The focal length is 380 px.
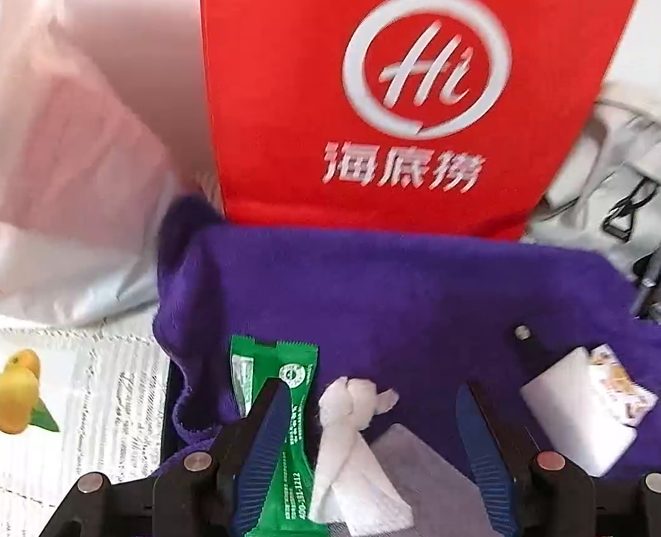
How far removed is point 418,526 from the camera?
15.2 cm

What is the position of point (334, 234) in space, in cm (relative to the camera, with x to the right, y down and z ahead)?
(0.2, -2.3, 25.5)

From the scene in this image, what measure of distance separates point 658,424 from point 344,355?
0.240 metres

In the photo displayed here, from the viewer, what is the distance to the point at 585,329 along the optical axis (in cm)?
26.1

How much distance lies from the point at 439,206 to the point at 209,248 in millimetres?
154

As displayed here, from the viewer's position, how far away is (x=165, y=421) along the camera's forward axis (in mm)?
171

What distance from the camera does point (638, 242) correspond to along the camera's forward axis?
0.255m

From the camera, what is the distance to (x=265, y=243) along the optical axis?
25.0 cm

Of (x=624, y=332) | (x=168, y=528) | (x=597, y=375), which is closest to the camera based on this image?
(x=168, y=528)

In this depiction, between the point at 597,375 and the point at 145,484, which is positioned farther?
the point at 597,375

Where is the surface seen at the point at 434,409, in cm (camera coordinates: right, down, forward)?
(6.3, 8.7, 21.9)

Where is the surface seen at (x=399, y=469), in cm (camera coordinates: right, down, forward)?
(3.5, 10.6, 18.1)

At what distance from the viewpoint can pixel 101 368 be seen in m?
0.217

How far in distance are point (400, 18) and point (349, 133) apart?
0.071 m

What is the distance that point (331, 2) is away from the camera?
143 millimetres

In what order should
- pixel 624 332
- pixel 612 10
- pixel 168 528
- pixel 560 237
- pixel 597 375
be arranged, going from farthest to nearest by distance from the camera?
pixel 560 237, pixel 624 332, pixel 597 375, pixel 612 10, pixel 168 528

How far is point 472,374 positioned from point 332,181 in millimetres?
155

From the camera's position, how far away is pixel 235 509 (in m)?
0.067

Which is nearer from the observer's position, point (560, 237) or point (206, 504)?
point (206, 504)

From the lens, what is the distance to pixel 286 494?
165mm

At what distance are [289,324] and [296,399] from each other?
0.055 meters

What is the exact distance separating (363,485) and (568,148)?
23.8 centimetres

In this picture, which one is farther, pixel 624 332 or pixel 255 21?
pixel 624 332
